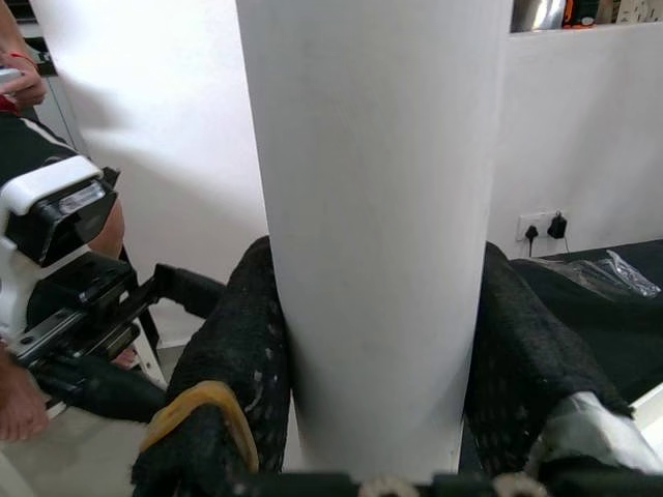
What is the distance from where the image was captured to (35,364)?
0.195 m

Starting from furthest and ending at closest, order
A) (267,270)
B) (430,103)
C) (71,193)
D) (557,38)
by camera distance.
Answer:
(557,38) → (71,193) → (267,270) → (430,103)

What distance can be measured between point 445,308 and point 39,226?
193 millimetres

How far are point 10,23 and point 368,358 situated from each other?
1051mm

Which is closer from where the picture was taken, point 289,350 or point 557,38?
point 289,350

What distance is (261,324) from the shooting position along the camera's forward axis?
6.6 centimetres

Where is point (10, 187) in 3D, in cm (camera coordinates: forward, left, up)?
(18.2, 14.1, 2.5)

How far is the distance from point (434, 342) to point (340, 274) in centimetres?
1.8

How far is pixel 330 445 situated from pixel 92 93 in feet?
3.361

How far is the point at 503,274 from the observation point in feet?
0.244

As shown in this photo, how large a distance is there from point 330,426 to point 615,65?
110.3 centimetres

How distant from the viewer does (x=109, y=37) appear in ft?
2.801

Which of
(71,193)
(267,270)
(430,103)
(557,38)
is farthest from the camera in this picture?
(557,38)

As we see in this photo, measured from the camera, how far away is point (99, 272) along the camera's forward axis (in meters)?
0.224

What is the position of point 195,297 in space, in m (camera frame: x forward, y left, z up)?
(0.249, 0.082, -0.032)

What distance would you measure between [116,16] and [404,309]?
101.9cm

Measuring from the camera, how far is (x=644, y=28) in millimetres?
870

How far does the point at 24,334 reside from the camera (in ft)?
0.661

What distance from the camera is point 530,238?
100.6 cm

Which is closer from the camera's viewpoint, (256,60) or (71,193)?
(256,60)

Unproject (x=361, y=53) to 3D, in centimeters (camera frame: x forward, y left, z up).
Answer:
(5.1, -0.4, 2.4)

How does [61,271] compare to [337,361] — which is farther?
[61,271]

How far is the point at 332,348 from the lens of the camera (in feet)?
0.216
